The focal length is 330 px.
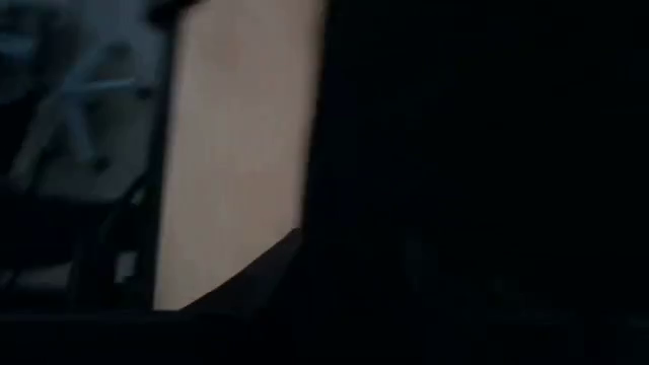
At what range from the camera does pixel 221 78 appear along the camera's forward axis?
225 millimetres

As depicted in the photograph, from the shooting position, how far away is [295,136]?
192mm

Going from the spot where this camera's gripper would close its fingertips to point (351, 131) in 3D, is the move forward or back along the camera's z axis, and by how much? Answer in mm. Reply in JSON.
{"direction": "forward", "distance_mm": 68}

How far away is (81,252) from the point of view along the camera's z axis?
0.186 m

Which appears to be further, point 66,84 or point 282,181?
point 66,84

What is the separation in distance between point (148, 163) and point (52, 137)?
179.2 cm

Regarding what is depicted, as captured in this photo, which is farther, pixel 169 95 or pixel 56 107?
pixel 56 107

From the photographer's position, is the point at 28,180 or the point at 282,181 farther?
the point at 28,180

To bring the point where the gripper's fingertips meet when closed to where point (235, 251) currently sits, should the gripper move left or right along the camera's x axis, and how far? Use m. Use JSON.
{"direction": "left", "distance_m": 0.062}

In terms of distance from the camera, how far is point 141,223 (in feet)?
0.710

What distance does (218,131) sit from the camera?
21.5 cm

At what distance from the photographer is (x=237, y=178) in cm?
20.0

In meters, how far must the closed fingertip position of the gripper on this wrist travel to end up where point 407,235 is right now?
0.052

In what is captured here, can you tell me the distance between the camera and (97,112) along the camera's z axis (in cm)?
152.1

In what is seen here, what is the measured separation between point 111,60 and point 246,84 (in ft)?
5.823

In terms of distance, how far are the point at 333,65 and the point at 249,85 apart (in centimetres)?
5.8

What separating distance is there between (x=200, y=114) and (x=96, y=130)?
160.5 cm

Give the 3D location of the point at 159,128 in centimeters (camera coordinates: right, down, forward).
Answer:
(-11.9, -4.0, 23.5)

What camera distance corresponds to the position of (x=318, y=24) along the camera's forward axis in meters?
0.205

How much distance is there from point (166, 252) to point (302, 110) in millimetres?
124

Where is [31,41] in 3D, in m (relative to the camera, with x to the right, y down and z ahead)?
(-1.041, -0.508, 1.154)

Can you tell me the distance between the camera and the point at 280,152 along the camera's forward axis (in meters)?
0.193

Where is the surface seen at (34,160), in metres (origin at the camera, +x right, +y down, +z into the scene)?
(-1.387, -0.112, 1.549)

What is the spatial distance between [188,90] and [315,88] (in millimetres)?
102

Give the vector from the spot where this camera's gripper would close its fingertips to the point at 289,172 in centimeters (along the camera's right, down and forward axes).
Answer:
(-3.1, -2.5, 7.8)
